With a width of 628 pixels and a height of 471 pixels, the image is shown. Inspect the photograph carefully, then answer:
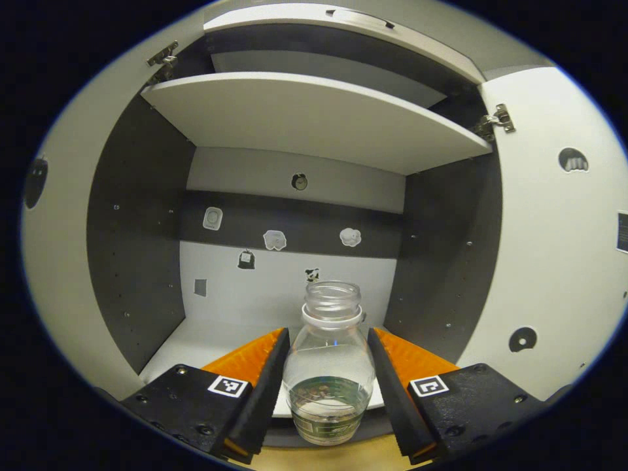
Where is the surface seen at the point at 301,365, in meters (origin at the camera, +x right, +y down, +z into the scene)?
(-0.009, 0.089, 0.104)

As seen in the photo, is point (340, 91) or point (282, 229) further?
point (282, 229)

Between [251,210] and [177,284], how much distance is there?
9.43 inches

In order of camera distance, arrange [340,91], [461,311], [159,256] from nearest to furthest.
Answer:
1. [340,91]
2. [461,311]
3. [159,256]

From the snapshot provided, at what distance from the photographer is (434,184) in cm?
34.3

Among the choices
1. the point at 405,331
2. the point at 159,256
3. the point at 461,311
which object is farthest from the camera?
the point at 405,331

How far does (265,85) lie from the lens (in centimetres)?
16.8

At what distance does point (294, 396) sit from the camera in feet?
0.308

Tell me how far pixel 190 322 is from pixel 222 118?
0.459m

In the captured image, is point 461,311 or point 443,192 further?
point 443,192

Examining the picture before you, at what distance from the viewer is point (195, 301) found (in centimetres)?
39.1

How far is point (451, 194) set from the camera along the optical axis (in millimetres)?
298

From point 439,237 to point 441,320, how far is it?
0.165m

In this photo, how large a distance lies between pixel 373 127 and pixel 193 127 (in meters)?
0.290

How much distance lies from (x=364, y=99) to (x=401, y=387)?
281 mm

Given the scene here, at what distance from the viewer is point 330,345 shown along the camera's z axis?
0.106 metres

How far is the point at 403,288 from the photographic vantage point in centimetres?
40.5

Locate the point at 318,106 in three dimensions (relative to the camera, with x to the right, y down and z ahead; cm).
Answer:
(0.3, -18.1, 21.3)

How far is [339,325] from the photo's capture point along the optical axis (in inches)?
4.33

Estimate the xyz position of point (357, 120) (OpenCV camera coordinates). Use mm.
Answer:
(55, -176, 238)

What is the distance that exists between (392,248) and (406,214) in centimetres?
9.4

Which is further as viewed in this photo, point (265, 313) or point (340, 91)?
point (265, 313)

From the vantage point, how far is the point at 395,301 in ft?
1.401
